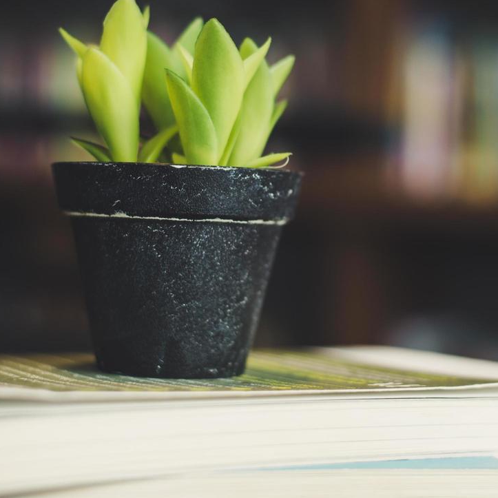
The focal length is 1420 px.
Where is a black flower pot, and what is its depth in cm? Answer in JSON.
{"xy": [174, 260], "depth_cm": 41.0}
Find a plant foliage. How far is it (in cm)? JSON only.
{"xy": [179, 91], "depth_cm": 40.8}
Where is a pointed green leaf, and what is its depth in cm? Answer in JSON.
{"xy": [218, 77], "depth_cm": 41.4}
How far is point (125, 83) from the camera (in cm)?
41.8
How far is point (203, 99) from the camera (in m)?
0.418
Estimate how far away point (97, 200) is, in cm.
41.1
